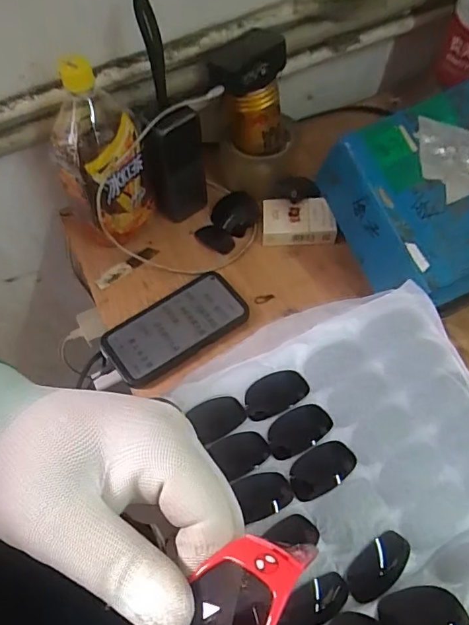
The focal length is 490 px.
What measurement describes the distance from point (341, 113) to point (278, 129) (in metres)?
0.160

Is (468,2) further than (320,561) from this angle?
Yes

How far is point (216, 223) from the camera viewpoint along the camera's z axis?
677 millimetres

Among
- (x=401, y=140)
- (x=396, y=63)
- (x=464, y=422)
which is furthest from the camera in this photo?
(x=396, y=63)

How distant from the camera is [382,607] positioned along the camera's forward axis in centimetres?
32.5

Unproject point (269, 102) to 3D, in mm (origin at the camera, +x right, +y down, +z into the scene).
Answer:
(38, -231, 625)

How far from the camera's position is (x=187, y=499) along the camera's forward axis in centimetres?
16.2

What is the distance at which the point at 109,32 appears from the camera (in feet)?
1.863

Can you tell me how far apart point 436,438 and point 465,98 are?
36.5 cm

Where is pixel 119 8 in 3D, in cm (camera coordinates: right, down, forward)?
(-11.5, -28.6, 53.8)

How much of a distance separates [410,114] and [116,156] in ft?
1.005

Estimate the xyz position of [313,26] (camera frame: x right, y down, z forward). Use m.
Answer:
(0.094, -0.338, 0.689)

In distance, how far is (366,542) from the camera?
1.079 ft

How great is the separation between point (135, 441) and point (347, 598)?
0.250 meters

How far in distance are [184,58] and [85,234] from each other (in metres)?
0.232

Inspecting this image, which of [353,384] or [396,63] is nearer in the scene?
[353,384]

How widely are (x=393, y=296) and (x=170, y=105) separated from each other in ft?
1.061

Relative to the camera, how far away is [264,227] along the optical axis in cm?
64.0

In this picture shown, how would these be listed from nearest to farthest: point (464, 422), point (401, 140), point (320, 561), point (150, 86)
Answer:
point (320, 561) → point (464, 422) → point (401, 140) → point (150, 86)

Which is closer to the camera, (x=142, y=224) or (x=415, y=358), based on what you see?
(x=415, y=358)

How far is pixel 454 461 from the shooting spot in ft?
1.179

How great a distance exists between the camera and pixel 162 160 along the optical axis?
60.4 cm

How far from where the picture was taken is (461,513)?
1.121 ft
